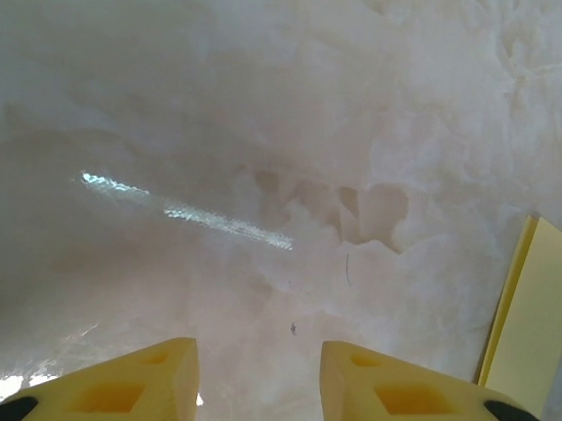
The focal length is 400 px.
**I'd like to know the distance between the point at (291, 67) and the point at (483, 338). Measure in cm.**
18.5 centimetres

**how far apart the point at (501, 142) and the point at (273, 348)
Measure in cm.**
15.2 centimetres

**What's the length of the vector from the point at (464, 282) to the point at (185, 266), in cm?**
14.9 centimetres

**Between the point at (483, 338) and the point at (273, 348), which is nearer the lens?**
the point at (273, 348)

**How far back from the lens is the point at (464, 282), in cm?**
20.6 centimetres

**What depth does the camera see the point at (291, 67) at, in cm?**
13.2 centimetres

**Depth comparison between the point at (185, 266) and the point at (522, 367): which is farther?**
the point at (522, 367)

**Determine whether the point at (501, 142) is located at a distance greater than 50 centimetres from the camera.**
no

